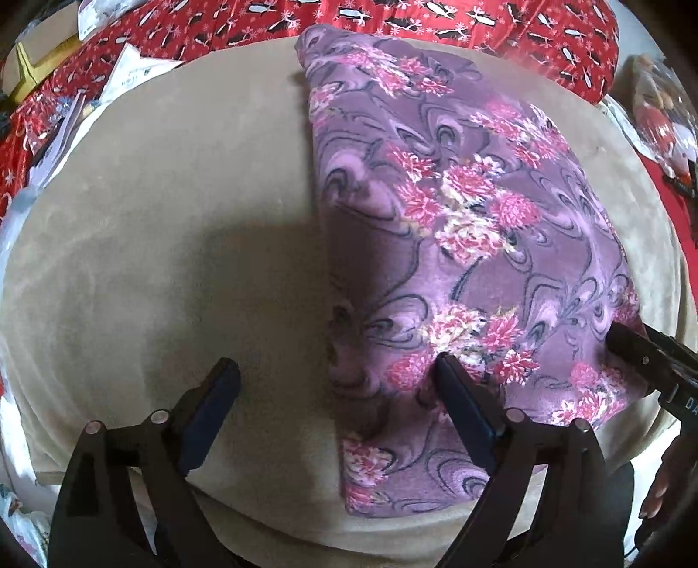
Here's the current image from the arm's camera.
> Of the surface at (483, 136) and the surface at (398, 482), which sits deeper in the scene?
surface at (483, 136)
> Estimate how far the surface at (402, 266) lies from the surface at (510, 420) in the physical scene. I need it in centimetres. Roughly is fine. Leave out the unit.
6
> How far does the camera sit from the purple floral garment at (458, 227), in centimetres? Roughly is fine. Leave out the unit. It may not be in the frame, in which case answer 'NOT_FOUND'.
9
